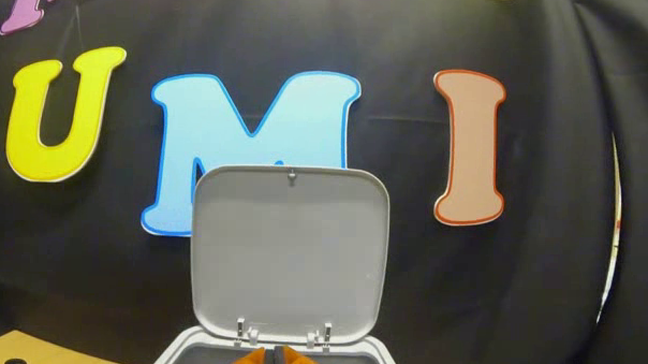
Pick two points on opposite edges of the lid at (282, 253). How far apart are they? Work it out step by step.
Physical size ≈ 18.2 cm
Opposite edges: (191, 248), (385, 259)
Size in the image = sqrt((385 - 191)^2 + (259 - 248)^2) = 194 px
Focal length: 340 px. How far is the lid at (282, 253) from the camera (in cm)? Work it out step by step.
Depth = focal length * physical size / size in the image = 340 * 18.2 / 194 = 31.9 cm
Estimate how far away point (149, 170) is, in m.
0.54
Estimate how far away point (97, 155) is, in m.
0.55
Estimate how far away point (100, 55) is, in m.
0.55
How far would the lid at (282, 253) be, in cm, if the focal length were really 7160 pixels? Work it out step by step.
Depth = focal length * physical size / size in the image = 7160 * 18.2 / 194 = 671.7 cm
